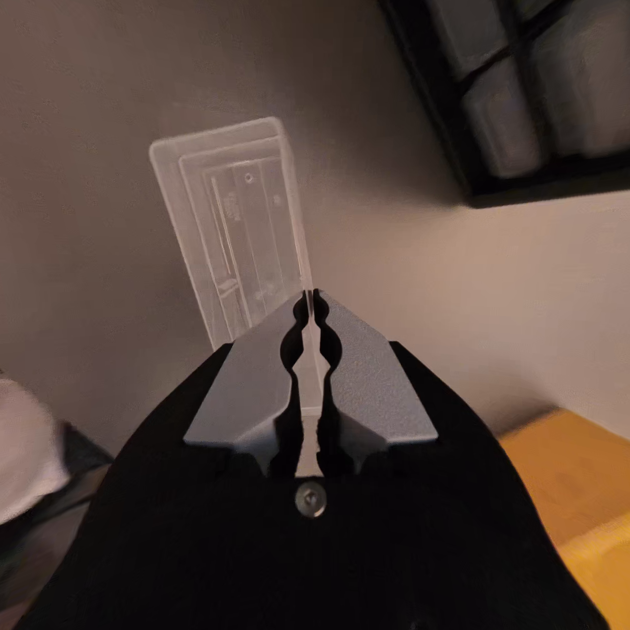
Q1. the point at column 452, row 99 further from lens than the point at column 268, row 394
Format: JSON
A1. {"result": true}

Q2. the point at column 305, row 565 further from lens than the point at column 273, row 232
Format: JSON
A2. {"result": false}

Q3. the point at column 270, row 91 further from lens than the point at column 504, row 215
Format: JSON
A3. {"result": false}

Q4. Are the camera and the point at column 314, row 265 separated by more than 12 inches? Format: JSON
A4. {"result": false}

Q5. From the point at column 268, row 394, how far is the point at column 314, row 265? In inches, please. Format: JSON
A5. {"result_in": 5.7}

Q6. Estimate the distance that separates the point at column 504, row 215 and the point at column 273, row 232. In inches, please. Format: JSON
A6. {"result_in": 7.2}

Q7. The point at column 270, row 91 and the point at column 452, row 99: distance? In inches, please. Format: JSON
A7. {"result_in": 4.5}

